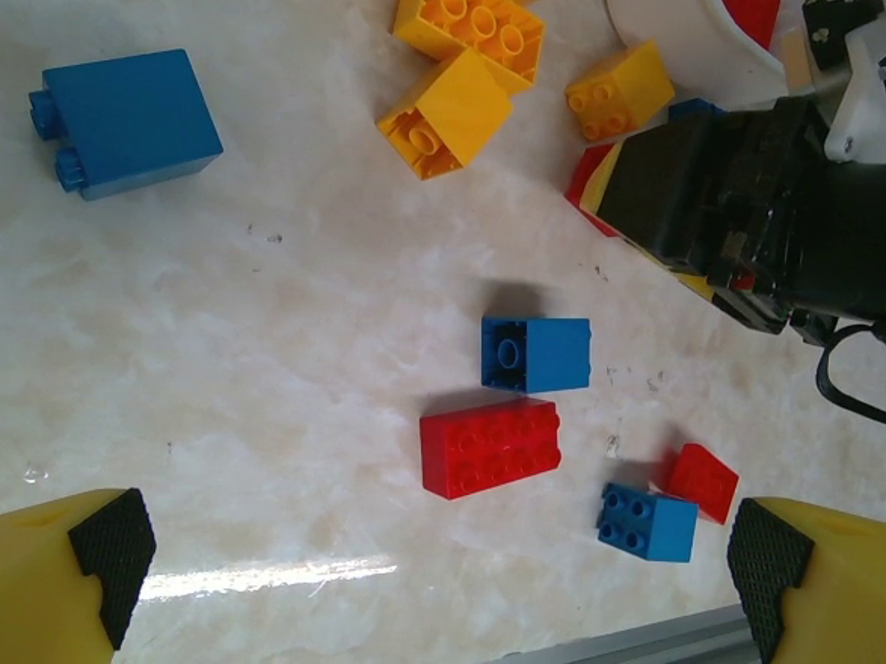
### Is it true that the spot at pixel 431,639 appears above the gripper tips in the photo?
Nope.

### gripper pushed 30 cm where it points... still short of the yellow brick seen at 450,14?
Nope

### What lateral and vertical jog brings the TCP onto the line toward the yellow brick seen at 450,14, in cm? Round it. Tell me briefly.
Slide 0 cm right and 7 cm up.

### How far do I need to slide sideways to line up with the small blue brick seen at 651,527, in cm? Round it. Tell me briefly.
It comes to 11 cm right.

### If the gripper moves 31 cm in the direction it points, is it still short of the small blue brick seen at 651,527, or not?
Nope

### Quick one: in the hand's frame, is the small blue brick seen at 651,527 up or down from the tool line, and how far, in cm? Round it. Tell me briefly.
Around 16 cm down, I think.

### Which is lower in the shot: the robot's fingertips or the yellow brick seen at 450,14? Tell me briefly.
The robot's fingertips are lower in the shot.

